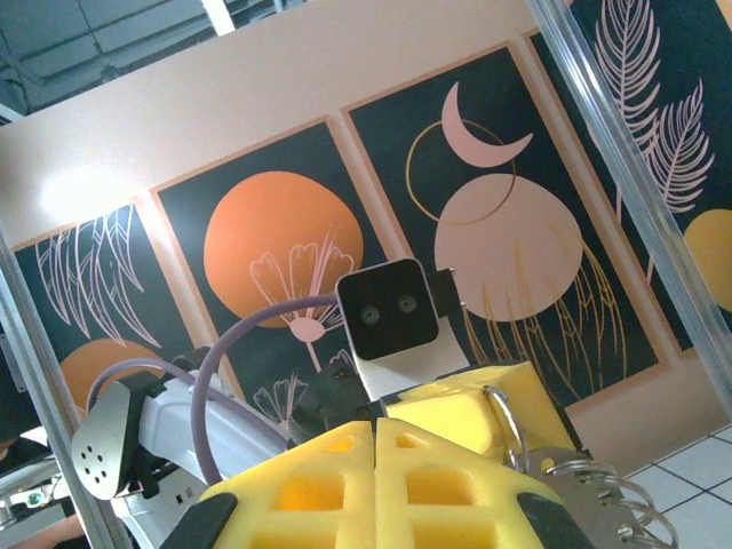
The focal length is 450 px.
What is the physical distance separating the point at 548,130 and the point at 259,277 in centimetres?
56.0

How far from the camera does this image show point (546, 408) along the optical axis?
0.444 ft

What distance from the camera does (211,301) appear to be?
0.74 metres

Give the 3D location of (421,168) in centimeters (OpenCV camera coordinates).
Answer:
(9.6, -18.9, 77.5)

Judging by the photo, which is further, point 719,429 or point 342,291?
point 719,429

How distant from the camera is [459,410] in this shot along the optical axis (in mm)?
125

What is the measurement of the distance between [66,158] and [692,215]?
102.2 cm

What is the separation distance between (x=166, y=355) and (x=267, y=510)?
0.75 m

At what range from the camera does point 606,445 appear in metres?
0.74

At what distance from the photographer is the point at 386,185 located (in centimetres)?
77.0

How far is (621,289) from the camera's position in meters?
0.77

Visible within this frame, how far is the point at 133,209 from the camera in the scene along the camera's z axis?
747 mm

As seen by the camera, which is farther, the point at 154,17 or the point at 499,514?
the point at 154,17

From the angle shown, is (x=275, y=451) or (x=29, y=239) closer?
(x=275, y=451)

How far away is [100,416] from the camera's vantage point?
34.9cm

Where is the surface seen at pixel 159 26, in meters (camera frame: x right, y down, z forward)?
(-1.280, -1.567, 2.779)

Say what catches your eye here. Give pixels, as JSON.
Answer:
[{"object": "keyring", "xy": [514, 426]}]

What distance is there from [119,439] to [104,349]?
1.502 feet
